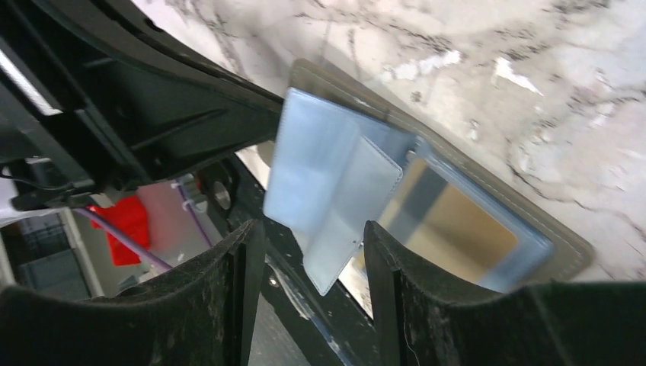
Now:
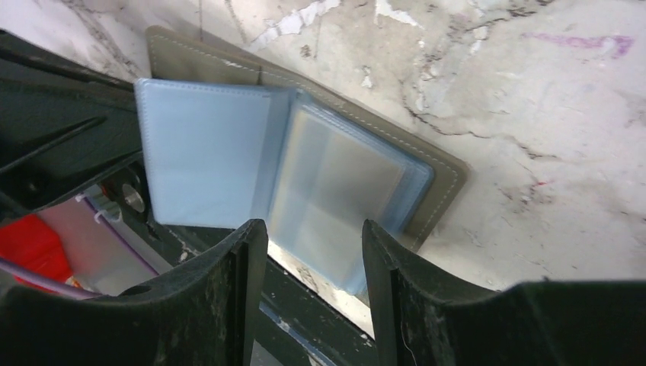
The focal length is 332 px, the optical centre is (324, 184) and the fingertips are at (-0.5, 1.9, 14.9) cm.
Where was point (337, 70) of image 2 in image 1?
[445, 119]
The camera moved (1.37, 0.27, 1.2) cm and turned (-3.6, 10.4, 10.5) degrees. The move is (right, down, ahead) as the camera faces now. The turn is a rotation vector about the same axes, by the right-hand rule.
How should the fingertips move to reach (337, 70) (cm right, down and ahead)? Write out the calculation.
Same point in image 1: (445, 119)
Lens distortion: small
Without the rotation = (445, 119) rotated by (3.6, -10.4, -10.5) degrees = (367, 85)
Disparity in x = 367 - 337 = 30 px
Pixels from centre = 367 - 324 = 43 px
Depth = (focal length · move right - pixels from centre · move ahead) / disparity = (332 · 1.37 - 43 · 1.2) / 30 = (454.84 - 51.6) / 30 = 403.24 / 30 = 13.4 cm
Right of the camera = (x - centre x) · depth / focal length = (337 - 324) · 13.4 / 332 = 0.5 cm
Down from the camera = (y - centre y) · depth / focal length = (70 - 184) · 13.4 / 332 = -4.6 cm
Offset = (right, down, depth) - fingertips = (0.5, -4.6, 13.4) - (-0.5, 1.9, 14.9) = (1.0, -6.5, -1.5) cm
If I closed now, would that point be between the fingertips? no
